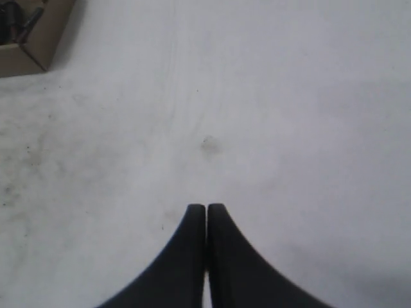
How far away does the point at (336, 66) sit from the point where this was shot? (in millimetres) 279 millimeters.
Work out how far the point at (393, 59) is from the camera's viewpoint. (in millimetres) It's about 272 millimeters away.
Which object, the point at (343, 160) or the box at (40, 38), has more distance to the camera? The more distant is the box at (40, 38).
